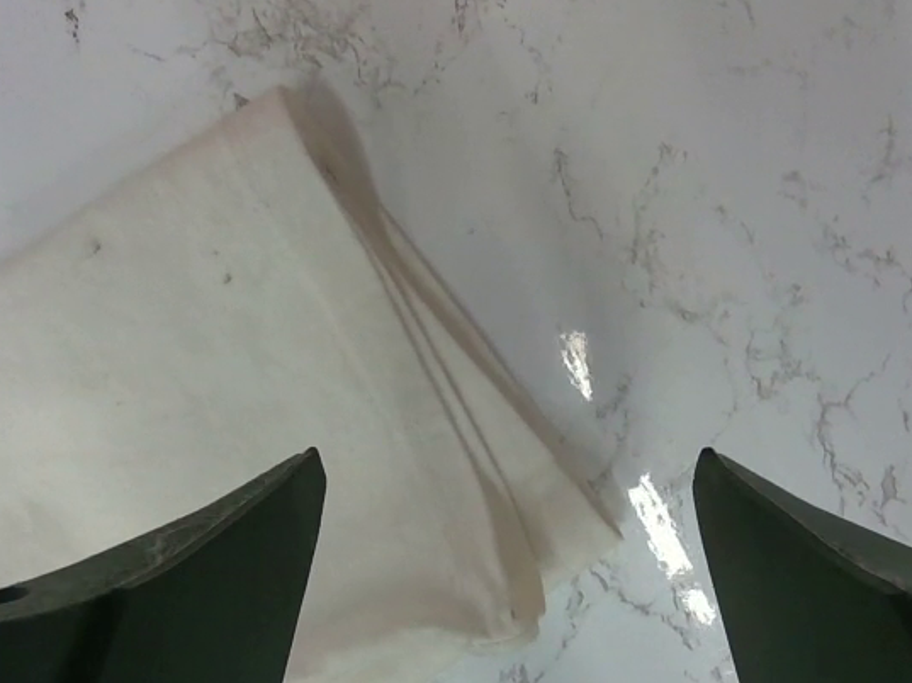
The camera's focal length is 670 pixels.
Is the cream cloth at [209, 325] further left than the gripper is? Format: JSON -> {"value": true}
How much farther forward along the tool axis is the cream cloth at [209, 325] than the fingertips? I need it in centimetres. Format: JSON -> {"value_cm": 6.2}
